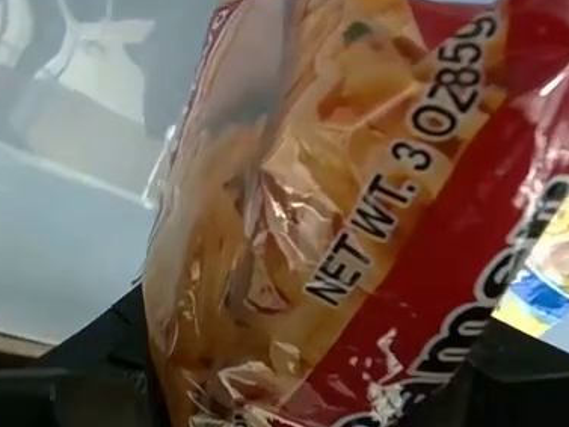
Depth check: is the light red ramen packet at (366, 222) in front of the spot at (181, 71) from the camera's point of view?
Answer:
Yes
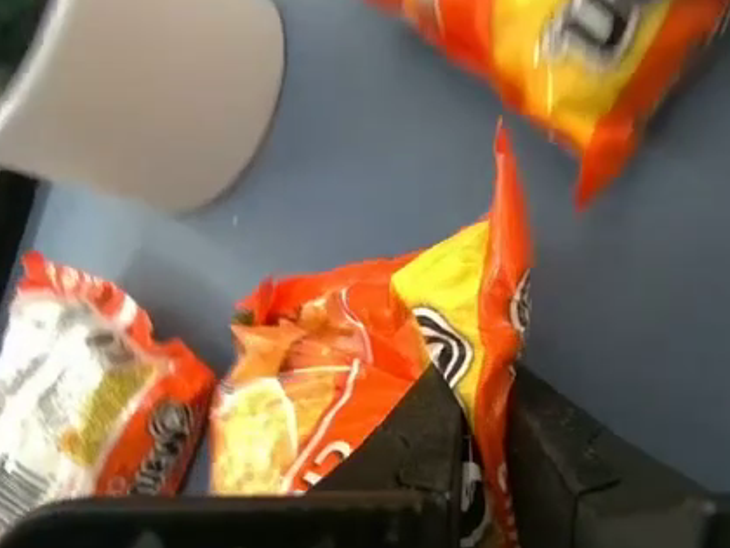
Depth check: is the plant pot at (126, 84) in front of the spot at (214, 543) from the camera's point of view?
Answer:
No
